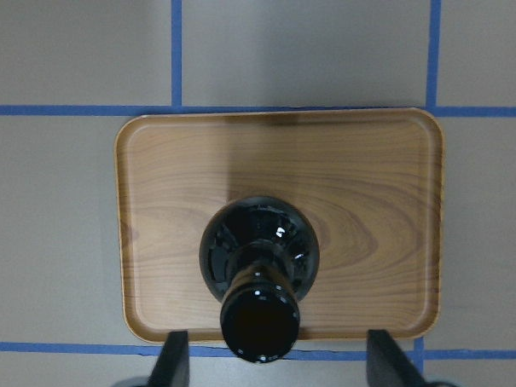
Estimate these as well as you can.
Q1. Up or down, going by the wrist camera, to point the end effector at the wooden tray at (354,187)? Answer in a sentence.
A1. Nudge it up.

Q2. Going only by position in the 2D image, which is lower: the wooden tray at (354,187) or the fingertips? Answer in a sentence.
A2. The fingertips are lower in the 2D image.

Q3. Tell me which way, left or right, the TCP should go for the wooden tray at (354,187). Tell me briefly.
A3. The wooden tray at (354,187)? right.

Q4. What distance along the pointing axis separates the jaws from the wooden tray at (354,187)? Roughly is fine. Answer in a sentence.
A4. That'd be 23 cm.

